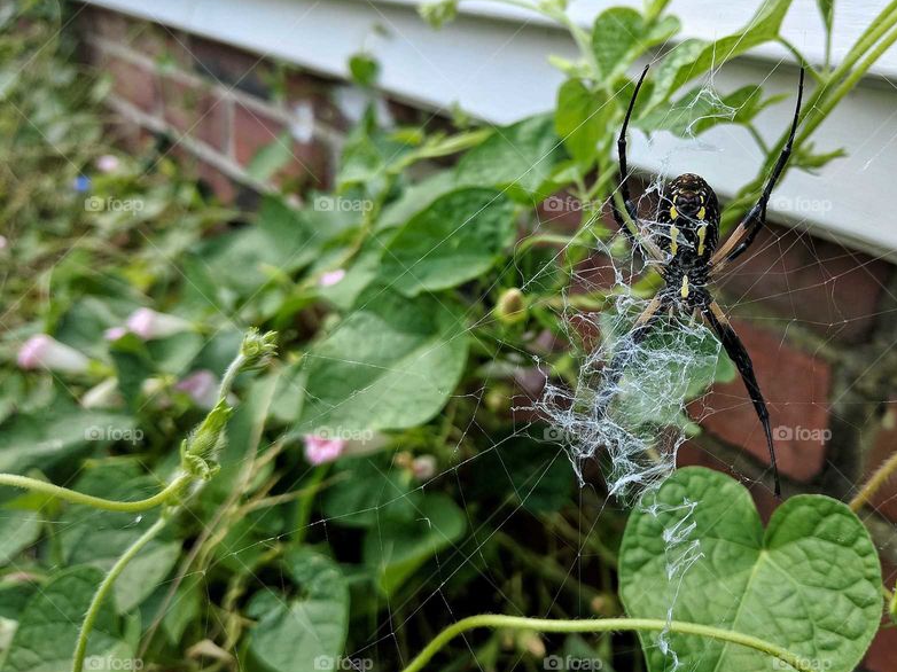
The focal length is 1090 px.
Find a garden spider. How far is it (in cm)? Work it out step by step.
Pixel: (691, 265)
Endpoints: (646, 69), (777, 495)
Size in the image = sqrt((777 - 646)**2 + (495 - 69)**2) = 446 px
Real size ~ 9.6 cm
Distance = focal length * real size / size in the image = 1090 * 9.6 / 446 = 23.5 cm
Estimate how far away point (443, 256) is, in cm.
25.9
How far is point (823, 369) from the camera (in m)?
0.262
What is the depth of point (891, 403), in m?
0.250
